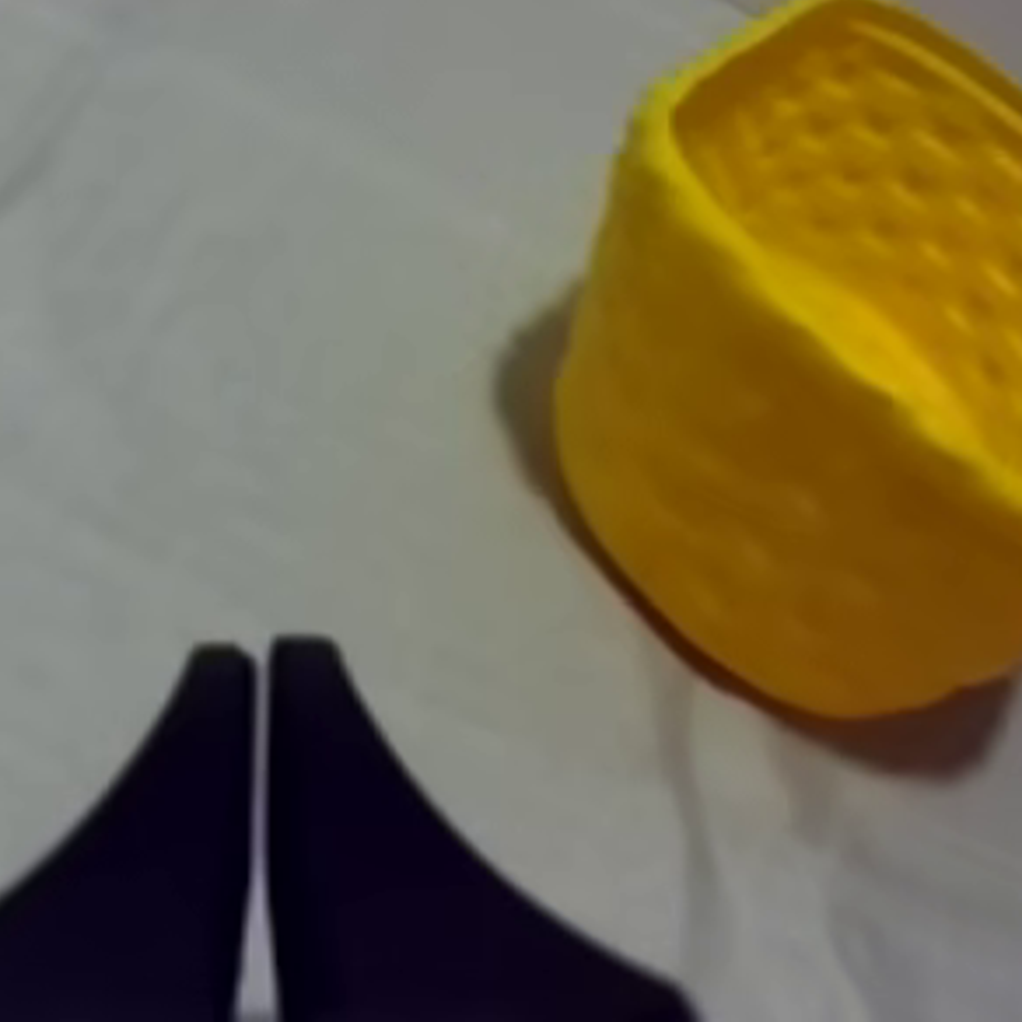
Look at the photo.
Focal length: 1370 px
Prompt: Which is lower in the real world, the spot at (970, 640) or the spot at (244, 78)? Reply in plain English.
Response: The spot at (244, 78) is lower.

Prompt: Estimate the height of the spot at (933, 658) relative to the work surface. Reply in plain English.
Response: It's 1.8 inches up.

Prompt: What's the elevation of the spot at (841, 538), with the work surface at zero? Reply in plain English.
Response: Its height is 2.5 inches.

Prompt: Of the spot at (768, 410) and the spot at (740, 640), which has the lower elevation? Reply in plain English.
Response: The spot at (740, 640) is lower.

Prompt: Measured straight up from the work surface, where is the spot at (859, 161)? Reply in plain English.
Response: Its height is 1.9 inches.

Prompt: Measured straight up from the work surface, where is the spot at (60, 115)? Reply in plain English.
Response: It's 0.0 inches up.

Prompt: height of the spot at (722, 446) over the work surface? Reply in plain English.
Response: Its height is 2.4 inches.

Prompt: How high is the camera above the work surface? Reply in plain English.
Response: The camera is at 9.8 inches.

